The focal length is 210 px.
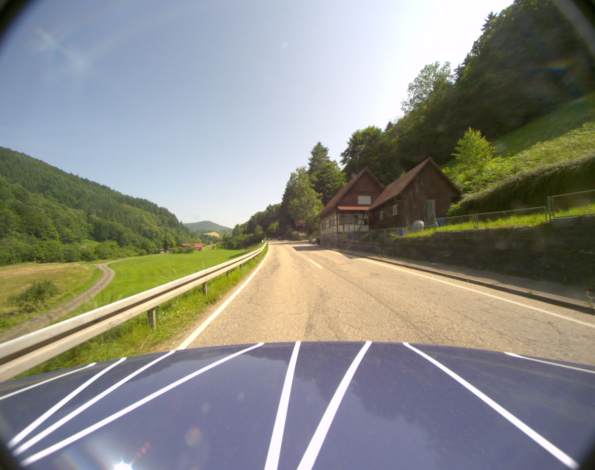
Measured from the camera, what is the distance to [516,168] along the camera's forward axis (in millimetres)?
12417

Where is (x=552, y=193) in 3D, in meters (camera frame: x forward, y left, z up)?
(8.36, -10.17, 1.75)

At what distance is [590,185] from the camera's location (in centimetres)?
771

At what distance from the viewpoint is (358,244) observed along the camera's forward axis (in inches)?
701

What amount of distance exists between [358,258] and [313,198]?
50.5 metres

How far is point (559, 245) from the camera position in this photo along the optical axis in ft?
18.1

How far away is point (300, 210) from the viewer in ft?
209

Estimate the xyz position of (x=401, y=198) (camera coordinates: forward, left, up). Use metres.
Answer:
(14.24, -7.04, 2.65)

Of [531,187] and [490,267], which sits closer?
[490,267]

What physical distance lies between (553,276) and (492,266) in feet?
5.14

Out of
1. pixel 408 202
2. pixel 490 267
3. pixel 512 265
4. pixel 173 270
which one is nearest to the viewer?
pixel 512 265

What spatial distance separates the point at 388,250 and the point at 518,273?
705 cm

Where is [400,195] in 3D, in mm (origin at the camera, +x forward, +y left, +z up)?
(13512, -6578, 2725)

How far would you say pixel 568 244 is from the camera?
17.5 ft

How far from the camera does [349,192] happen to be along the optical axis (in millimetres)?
23266

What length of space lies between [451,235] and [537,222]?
2629 millimetres

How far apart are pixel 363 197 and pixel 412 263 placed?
1439cm

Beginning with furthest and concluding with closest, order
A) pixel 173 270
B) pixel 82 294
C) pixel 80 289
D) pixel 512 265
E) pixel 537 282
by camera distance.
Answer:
pixel 173 270 → pixel 80 289 → pixel 82 294 → pixel 512 265 → pixel 537 282

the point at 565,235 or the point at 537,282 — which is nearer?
the point at 565,235

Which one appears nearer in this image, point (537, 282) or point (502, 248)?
point (537, 282)

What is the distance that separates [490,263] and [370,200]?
17357 mm

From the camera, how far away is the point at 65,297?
38.9 meters

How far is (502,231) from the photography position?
7.02 meters
